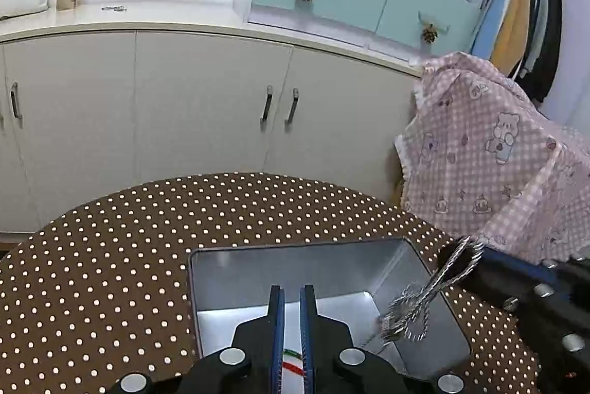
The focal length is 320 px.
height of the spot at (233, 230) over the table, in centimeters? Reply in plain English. It's 0.0 cm up.
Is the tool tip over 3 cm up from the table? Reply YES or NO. YES
